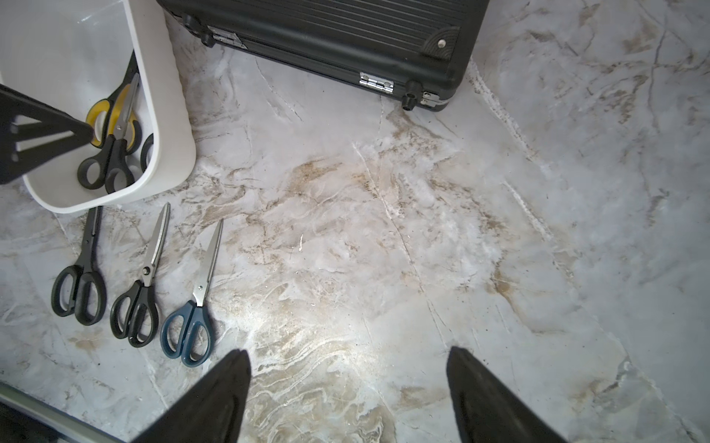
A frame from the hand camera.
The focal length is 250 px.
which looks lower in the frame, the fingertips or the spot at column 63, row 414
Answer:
The spot at column 63, row 414
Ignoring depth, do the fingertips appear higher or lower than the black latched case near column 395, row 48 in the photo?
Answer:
Lower
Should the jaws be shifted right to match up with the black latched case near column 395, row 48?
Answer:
Yes
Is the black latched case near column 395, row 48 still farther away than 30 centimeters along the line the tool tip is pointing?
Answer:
No
